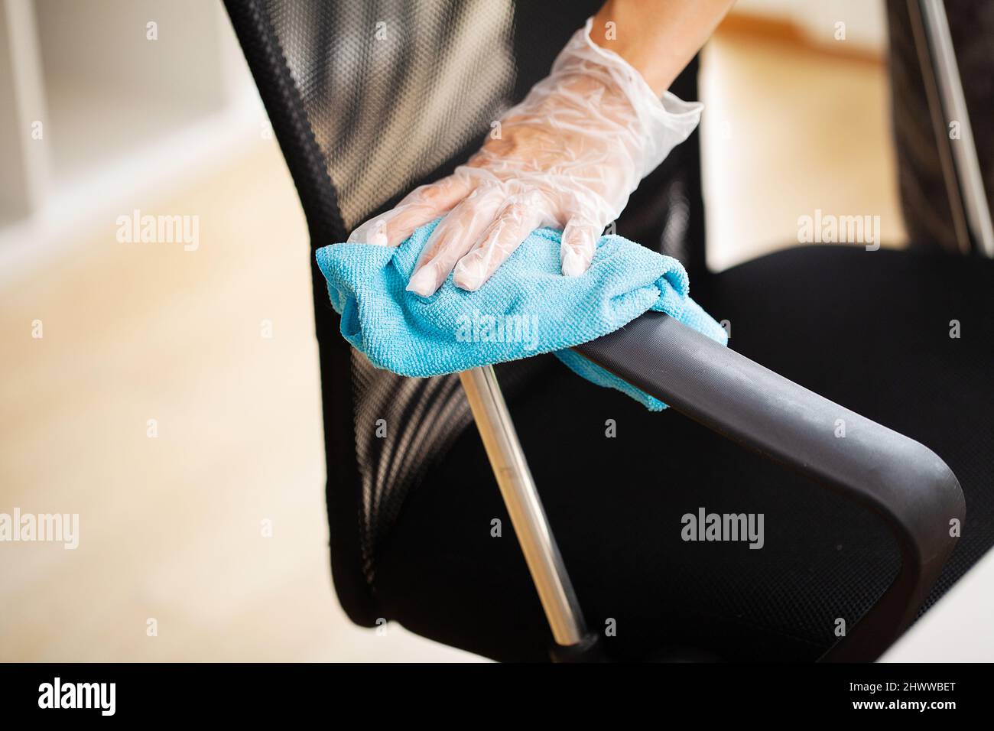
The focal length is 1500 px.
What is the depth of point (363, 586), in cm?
102.3
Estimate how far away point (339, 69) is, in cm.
91.1
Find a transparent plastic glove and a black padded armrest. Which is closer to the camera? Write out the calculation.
Transparent plastic glove: at (543, 172), depth ~ 102.1 cm
Black padded armrest: at (801, 449), depth ~ 78.9 cm
Depths: 78.9 < 102.1
Closer: black padded armrest
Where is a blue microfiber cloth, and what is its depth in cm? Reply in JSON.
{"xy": [505, 307], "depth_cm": 87.3}
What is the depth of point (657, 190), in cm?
117.5
